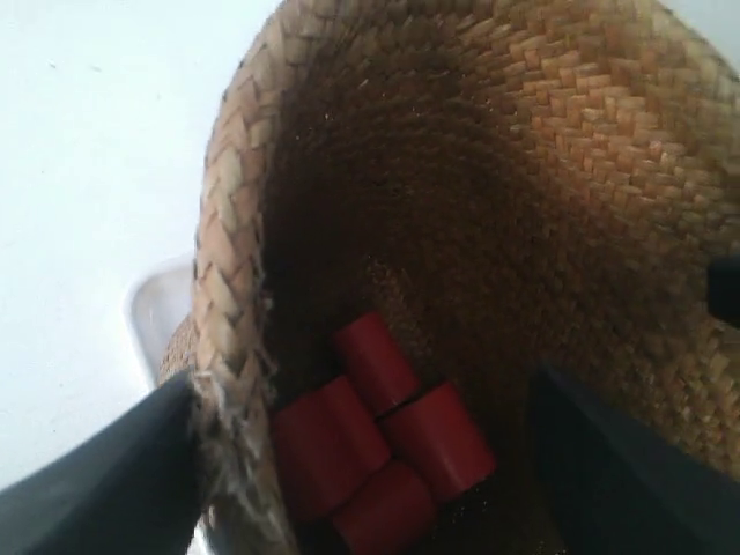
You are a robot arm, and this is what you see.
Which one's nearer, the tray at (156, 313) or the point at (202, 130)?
That's the tray at (156, 313).
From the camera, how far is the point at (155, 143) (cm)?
38.9 cm or so.
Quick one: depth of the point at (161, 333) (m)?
I'd say 0.329 m.
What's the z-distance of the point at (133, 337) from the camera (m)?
0.325 m from the camera.
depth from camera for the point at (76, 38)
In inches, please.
Estimated at 15.7 in.
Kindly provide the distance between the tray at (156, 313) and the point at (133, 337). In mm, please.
They're about 18 mm apart.
